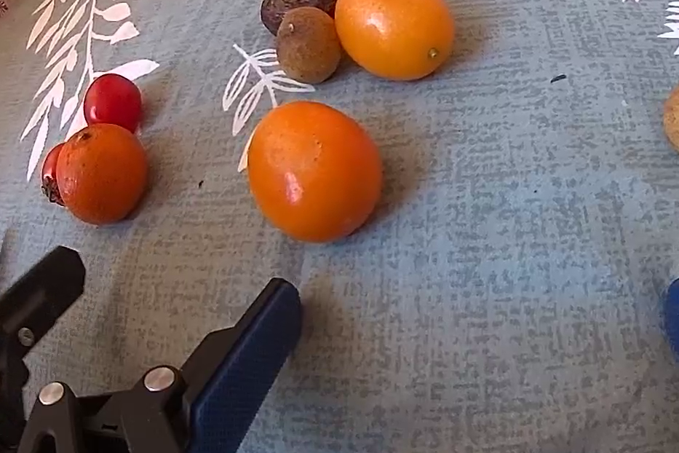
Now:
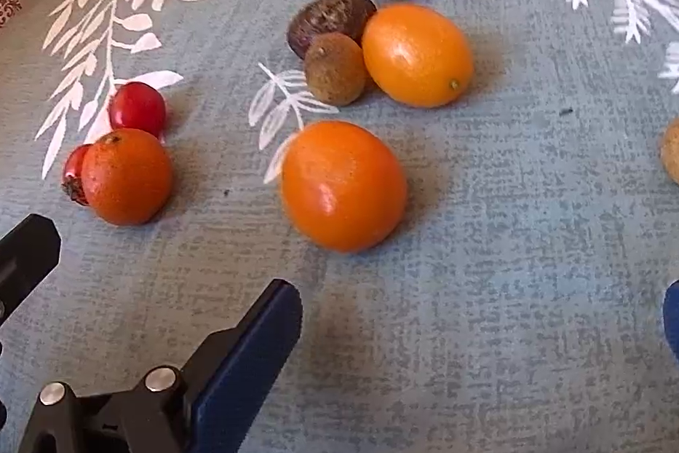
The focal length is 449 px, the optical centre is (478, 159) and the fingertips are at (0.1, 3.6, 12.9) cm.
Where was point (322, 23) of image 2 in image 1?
out of view
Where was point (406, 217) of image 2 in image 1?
[384, 201]
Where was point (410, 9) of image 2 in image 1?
out of view
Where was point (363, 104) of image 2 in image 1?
[339, 80]
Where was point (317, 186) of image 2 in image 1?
[283, 174]
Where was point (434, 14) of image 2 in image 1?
out of view
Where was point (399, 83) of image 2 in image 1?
[372, 55]
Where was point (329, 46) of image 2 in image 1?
[299, 21]
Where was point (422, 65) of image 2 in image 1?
[395, 35]
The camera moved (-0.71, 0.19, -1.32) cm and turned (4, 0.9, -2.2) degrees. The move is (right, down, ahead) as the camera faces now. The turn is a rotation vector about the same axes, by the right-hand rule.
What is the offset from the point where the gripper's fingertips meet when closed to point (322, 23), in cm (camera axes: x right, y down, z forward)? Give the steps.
In image 1: out of view, so can't triangulate
Estimated depth ≈ 17.7 cm
Right of the camera ≈ -6.6 cm
Down from the camera ≈ -5.8 cm
From the fingertips = (right, down, depth) - fingertips = (-6.6, -5.8, 17.7) - (0.1, 3.6, 12.9) = (-6.7, -9.4, 4.8) cm
If I closed now, would that point be between the fingertips? no
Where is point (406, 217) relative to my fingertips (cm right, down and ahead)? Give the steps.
In image 1: (384, 201)
Lens distortion: small
Without the rotation = (384, 201) rotated by (-4, -0.9, 2.2) degrees = (374, 229)
Shift in x = 374 - 406 = -32 px
Pixels from centre = 374 - 478 = -104 px
Depth = (focal length × move right - pixels from centre × move ahead) / shift = (449 × (-0.71) - (-104) × (-1.32)) / (-32) = (-318.79 - 137.28) / (-32) = -456.07 / (-32) = 14.3 cm
Right of the camera = (x - centre x) × depth / focal length = (406 - 478) × 14.3 / 449 = -2.3 cm
Down from the camera = (y - centre y) × depth / focal length = (217 - 159) × 14.3 / 449 = 1.8 cm
From the fingertips = (right, down, depth) - fingertips = (-2.3, 1.8, 14.3) - (0.1, 3.6, 12.9) = (-2.4, -1.8, 1.4) cm
If I closed now, would that point be between the fingertips? no
